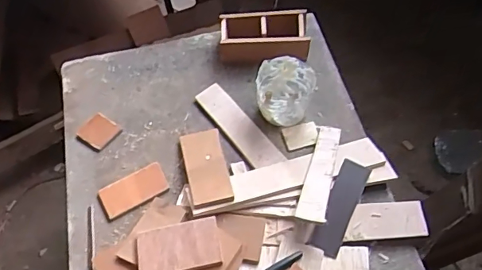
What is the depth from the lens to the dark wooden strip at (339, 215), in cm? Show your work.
Opposite edges: (360, 164), (321, 250)
Physical size across the line of sight ≈ 9.8 cm
Size in the image = sqrt((360 - 321)^2 + (250 - 164)^2) = 94 px
Focal length ≈ 480 px
Depth = focal length * physical size / size in the image = 480 * 9.8 / 94 = 50.0 cm
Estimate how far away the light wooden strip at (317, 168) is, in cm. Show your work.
Opposite edges: (326, 126), (309, 221)
Physical size across the line of sight ≈ 10.4 cm
Size in the image = sqrt((326 - 309)^2 + (221 - 126)^2) = 97 px
Depth = focal length * physical size / size in the image = 480 * 10.4 / 97 = 51.5 cm
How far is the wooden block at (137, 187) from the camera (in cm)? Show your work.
Opposite edges: (102, 206), (164, 174)
Physical size across the line of sight ≈ 7.8 cm
Size in the image = sqrt((164 - 102)^2 + (206 - 174)^2) = 70 px
Depth = focal length * physical size / size in the image = 480 * 7.8 / 70 = 53.5 cm
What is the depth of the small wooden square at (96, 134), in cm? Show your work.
Opposite edges: (86, 142), (110, 119)
Physical size across the line of sight ≈ 4.1 cm
Size in the image = sqrt((110 - 86)^2 + (142 - 119)^2) = 33 px
Depth = focal length * physical size / size in the image = 480 * 4.1 / 33 = 59.6 cm
